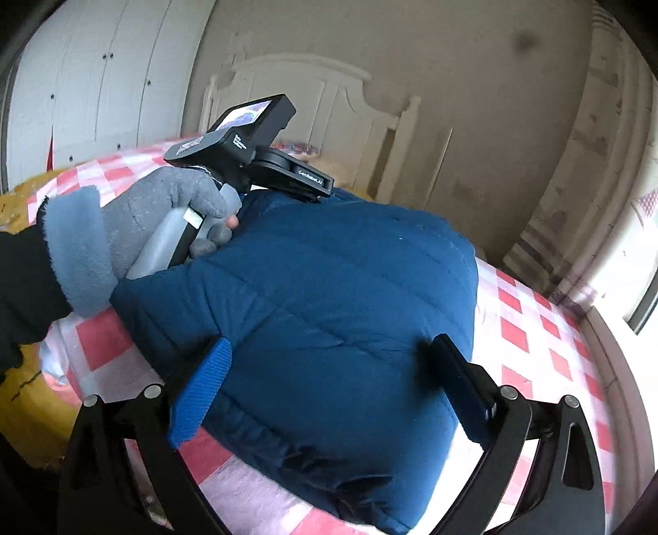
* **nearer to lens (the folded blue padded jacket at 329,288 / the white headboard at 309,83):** the folded blue padded jacket
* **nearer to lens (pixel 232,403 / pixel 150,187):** pixel 232,403
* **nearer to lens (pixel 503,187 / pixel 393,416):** pixel 393,416
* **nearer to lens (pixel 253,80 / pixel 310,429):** pixel 310,429
